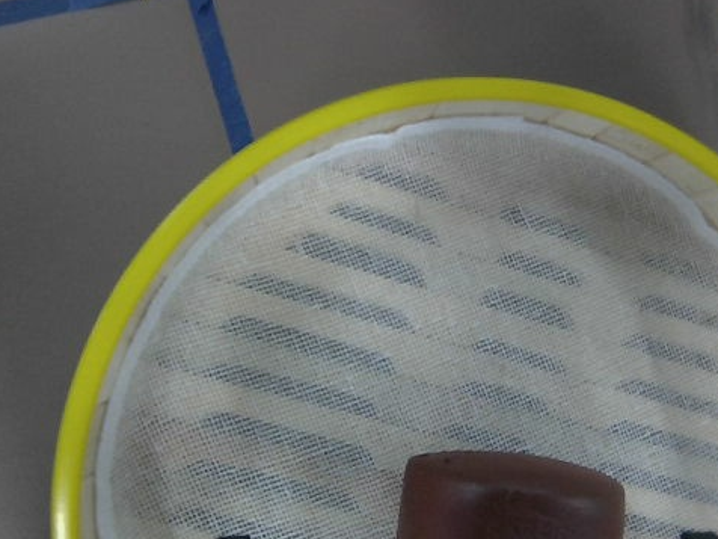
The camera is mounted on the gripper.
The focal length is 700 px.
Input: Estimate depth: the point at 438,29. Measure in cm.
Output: 31.0 centimeters
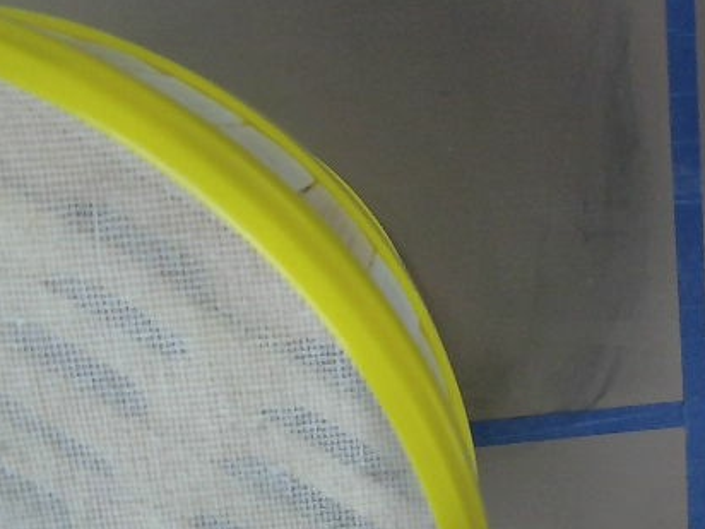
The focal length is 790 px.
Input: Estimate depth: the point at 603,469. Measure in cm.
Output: 28.2 centimeters
